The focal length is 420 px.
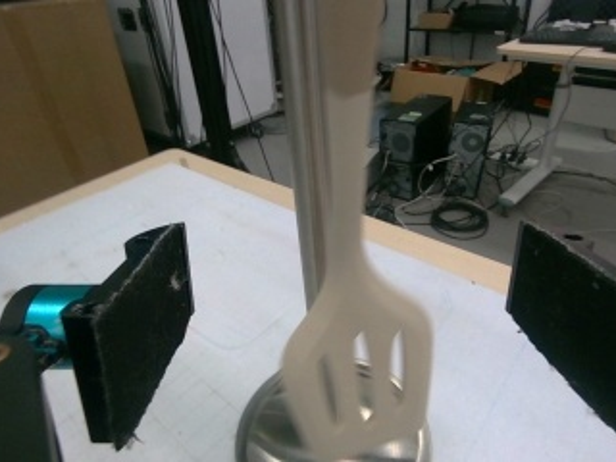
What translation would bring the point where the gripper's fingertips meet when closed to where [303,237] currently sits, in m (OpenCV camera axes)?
(-0.011, -0.003, 0.098)

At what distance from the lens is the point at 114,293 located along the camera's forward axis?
0.222 ft

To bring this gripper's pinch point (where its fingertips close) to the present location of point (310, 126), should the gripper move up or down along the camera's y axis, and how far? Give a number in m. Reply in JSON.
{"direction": "up", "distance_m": 0.050}

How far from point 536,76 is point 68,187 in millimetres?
2592

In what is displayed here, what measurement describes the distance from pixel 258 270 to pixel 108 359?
1.434ft

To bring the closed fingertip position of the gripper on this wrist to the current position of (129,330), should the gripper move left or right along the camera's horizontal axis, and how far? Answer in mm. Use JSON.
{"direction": "left", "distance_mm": 39}

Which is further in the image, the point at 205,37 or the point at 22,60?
the point at 22,60

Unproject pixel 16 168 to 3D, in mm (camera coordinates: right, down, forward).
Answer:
(-1266, -272, 1797)

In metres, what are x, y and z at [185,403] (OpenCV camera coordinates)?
(-0.104, 0.147, 0.355)

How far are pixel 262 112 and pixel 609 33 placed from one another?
1.805 metres

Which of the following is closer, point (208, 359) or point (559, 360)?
point (559, 360)

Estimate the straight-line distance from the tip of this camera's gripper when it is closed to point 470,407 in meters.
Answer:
0.285

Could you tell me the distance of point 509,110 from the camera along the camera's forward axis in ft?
8.398

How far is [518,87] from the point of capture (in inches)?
98.91

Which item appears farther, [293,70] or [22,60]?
[22,60]

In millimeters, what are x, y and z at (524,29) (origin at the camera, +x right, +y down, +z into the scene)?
(1412, -1312, 2712)

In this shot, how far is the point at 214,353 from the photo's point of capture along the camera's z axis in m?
0.398

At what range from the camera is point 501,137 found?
2270 mm

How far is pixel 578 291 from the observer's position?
0.076 meters

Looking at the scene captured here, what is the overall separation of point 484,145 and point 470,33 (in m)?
1.622

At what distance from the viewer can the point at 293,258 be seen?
513mm

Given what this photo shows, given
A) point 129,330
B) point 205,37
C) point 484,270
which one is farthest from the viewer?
point 205,37

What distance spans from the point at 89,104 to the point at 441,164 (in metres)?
1.592

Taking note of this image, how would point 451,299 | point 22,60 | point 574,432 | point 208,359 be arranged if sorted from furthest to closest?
1. point 22,60
2. point 451,299
3. point 208,359
4. point 574,432

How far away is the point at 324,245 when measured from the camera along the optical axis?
0.692ft

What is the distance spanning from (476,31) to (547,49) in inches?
63.81

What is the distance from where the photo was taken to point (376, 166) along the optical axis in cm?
187.8
